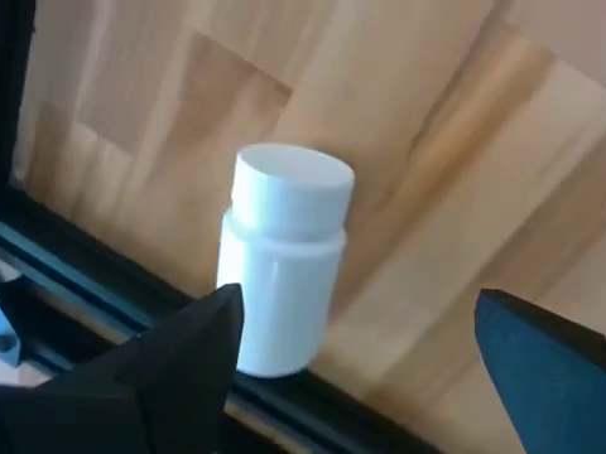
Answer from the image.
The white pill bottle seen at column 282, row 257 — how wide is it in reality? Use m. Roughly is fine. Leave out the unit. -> 0.04
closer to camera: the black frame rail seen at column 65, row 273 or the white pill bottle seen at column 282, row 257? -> white pill bottle
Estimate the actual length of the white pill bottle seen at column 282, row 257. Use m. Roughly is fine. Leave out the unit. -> 0.08
